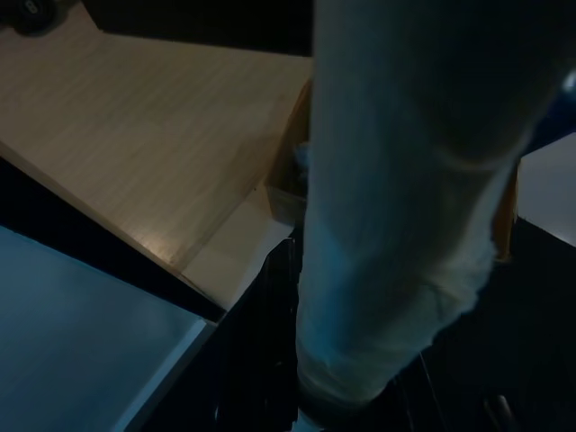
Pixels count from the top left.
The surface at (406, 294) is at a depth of 2.1 inches.
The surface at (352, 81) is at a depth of 1.7 inches.
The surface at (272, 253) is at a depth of 3.6 inches.
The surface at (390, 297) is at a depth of 2.1 inches.
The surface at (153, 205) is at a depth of 35.1 inches.
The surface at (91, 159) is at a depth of 37.3 inches.
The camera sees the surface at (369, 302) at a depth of 2.1 inches.
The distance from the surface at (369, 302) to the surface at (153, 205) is 35.7 inches.
